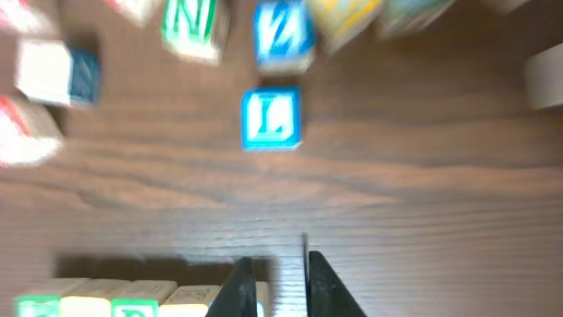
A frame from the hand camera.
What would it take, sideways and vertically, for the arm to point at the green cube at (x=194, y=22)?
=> 4.3 centimetres to the left and 5.7 centimetres up.
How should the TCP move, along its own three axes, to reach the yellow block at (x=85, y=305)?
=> 11.0 centimetres to the left, 9.5 centimetres down and 8.0 centimetres forward.
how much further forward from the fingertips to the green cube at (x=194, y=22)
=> About 13.9 centimetres.
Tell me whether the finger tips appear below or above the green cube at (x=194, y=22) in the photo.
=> Below.
